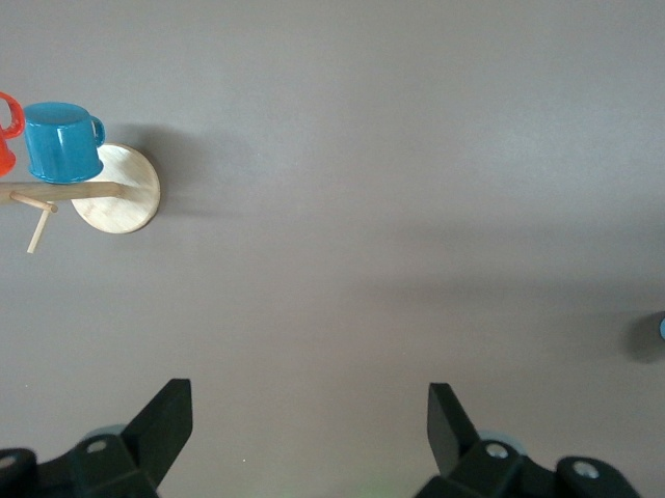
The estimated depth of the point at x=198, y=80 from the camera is 0.564 metres.
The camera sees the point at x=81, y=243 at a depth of 0.609 metres.
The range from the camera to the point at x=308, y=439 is 0.668 metres.
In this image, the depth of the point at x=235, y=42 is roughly 0.555 metres.
